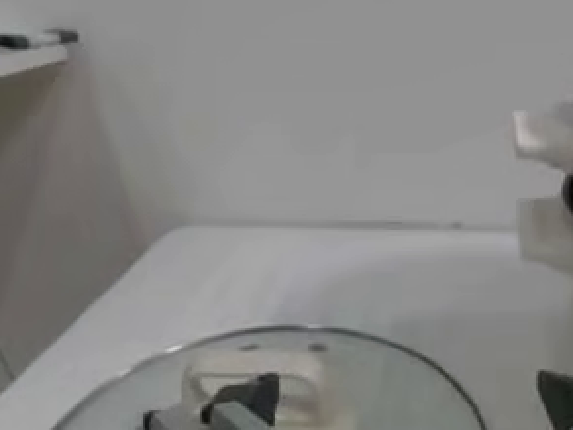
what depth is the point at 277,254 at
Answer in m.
Looks like 0.680m.
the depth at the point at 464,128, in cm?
It's roughly 66.1cm from the lens.
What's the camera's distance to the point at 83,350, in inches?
Roughly 21.3in from the viewpoint.
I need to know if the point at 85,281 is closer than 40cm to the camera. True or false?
False.
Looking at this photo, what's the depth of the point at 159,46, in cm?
Maybe 71.5cm.
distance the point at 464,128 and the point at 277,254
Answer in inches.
Around 9.3in.
